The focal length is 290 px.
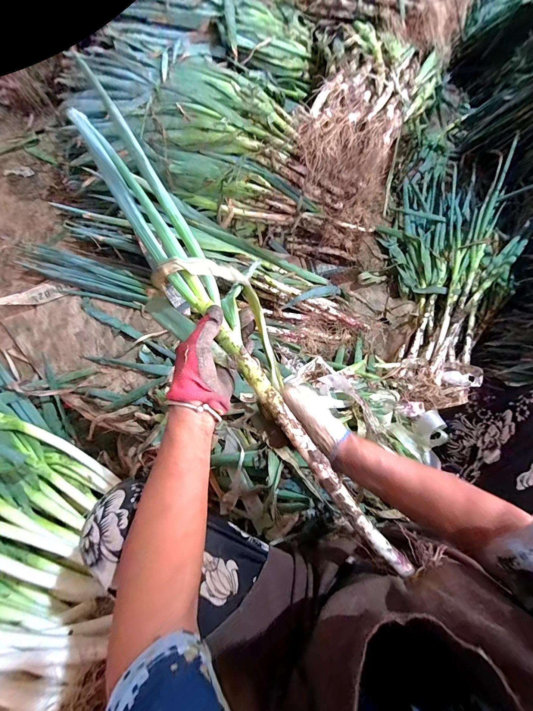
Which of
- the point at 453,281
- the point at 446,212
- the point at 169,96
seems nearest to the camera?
the point at 169,96

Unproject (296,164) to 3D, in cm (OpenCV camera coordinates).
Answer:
(8.6, -53.9, 83.0)

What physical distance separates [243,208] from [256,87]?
0.31 metres

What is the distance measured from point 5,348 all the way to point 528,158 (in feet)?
6.05

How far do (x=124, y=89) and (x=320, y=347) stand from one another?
88.6 cm

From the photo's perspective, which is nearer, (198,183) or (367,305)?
(198,183)

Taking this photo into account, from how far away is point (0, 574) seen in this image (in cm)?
55.8

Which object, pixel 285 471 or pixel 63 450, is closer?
pixel 285 471

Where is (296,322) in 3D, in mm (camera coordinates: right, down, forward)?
(93, -103, 918)

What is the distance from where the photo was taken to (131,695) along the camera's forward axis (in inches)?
7.84

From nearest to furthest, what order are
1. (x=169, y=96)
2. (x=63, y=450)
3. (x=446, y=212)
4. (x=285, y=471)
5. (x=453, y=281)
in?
(x=285, y=471) < (x=63, y=450) < (x=169, y=96) < (x=453, y=281) < (x=446, y=212)

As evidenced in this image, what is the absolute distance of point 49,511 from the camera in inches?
25.16

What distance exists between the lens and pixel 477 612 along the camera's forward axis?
0.23 meters

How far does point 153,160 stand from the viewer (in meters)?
0.83

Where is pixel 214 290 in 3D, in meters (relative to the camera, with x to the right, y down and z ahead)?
(-0.067, -0.083, 0.379)

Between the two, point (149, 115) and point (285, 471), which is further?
point (149, 115)

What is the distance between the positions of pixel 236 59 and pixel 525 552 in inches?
47.32

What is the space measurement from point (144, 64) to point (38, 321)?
0.79 metres

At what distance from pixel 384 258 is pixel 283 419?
2.989ft

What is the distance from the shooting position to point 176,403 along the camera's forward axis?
319 millimetres

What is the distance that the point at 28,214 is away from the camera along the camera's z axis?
1065 mm

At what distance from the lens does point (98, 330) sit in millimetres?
901

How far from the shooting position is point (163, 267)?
36.2 centimetres
